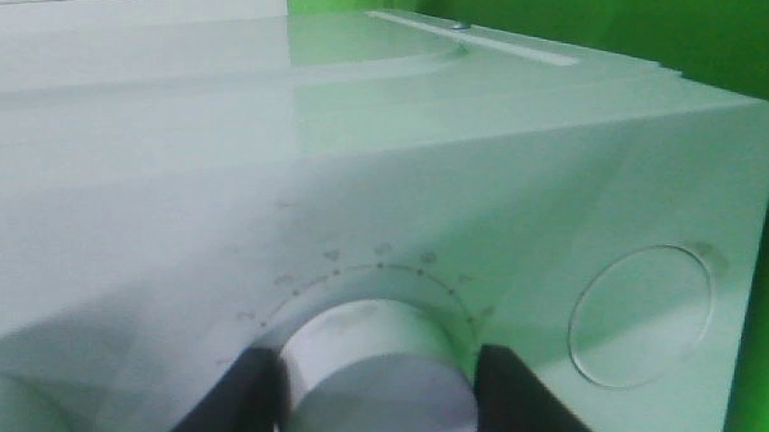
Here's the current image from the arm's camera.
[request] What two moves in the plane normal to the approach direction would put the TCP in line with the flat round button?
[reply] To center the flat round button on the tool axis, the gripper moves 5.6 cm right and 0.9 cm up.
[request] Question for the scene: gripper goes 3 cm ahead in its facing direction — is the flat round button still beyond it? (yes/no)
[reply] No
